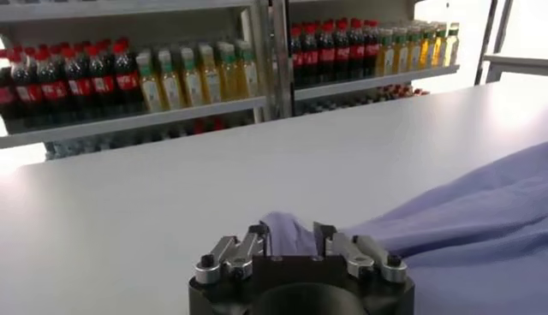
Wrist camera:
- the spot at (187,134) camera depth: 120.8 cm
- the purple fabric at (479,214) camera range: 27.3 cm
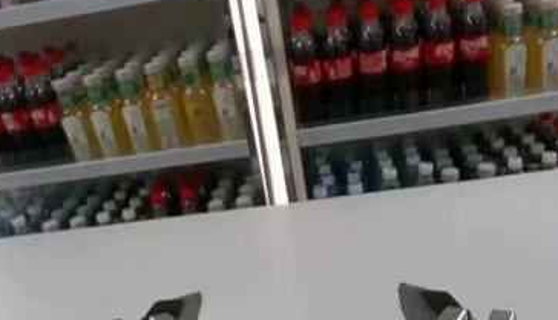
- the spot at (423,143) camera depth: 132.5 cm
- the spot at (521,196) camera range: 54.1 cm
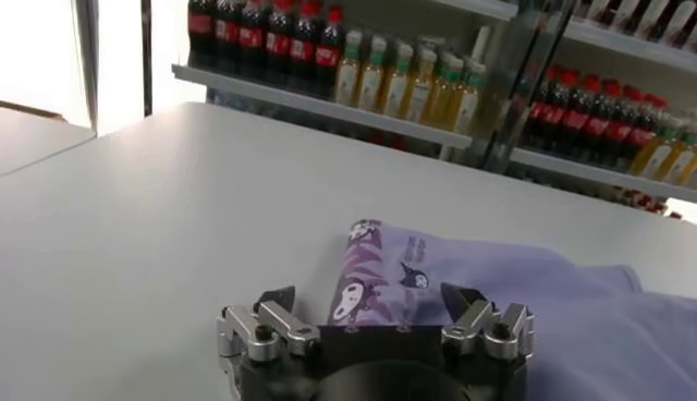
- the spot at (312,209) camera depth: 34.5 cm
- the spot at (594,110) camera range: 105.6 cm
